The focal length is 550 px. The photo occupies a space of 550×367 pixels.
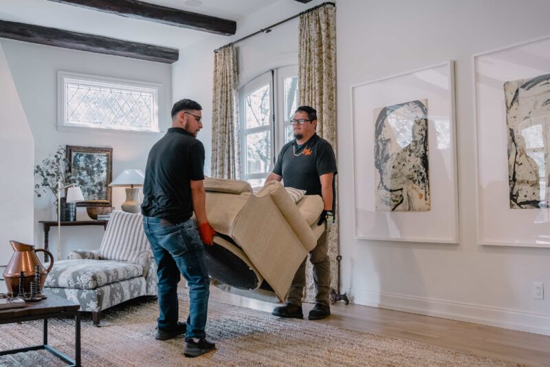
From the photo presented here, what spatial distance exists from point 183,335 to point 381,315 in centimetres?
167

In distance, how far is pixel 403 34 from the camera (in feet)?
15.3

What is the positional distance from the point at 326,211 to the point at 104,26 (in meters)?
4.40

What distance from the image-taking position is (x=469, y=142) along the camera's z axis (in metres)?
4.18

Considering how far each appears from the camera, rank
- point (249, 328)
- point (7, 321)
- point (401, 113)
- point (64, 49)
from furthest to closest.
point (64, 49) > point (401, 113) > point (249, 328) > point (7, 321)

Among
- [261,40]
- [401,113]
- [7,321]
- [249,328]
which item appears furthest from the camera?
[261,40]

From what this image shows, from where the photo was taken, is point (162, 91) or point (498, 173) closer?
point (498, 173)

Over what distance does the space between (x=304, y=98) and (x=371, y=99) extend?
81 centimetres

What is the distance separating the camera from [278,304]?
484cm

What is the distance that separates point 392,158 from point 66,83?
4.90 meters

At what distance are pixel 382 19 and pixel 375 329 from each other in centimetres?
268

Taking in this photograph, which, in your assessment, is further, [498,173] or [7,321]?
[498,173]

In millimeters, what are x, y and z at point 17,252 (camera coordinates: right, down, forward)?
(-1509, 403, 3209)

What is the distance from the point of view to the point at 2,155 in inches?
260

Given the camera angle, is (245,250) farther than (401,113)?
No

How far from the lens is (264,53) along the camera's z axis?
626 centimetres

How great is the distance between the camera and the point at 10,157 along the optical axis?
6676 mm

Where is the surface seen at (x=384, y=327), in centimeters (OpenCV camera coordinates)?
(79, 104, 396)

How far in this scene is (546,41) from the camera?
373cm

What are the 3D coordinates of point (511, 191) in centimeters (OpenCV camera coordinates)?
(168, 6, 388)

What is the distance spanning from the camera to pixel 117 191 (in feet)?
25.6

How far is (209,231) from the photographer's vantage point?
3236mm

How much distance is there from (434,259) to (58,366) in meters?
2.86
